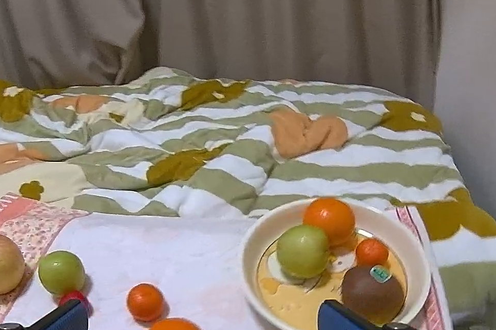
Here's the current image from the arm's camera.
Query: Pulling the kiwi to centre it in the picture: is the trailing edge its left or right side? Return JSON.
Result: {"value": "right"}
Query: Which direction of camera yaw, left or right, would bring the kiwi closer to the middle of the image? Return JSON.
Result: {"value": "right"}
